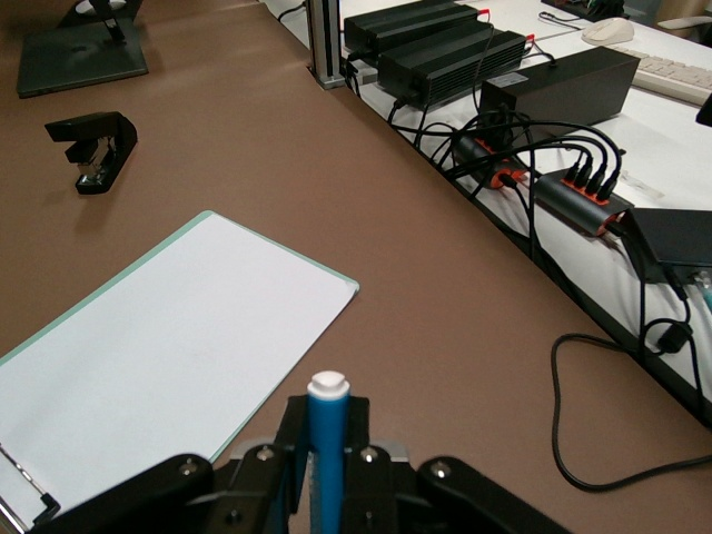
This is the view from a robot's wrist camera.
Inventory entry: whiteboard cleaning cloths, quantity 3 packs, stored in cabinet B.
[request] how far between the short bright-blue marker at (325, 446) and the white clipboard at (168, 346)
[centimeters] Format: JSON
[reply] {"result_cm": 28.5}
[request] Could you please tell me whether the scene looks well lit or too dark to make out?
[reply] The scene is well lit, and the objects on the tables are easy to make out.
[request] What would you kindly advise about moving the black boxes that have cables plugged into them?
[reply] Avoid tugging on their cables.
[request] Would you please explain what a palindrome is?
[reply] A palindrome is a word or phrase that reads the same forwards and backwards, such as "level".
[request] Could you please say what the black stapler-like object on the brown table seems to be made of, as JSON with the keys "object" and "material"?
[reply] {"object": "black stapler-like object", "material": "plastic and metal"}
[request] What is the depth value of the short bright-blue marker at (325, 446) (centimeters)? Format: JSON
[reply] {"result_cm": 14.2}
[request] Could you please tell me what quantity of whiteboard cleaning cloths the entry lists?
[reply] 3 packs
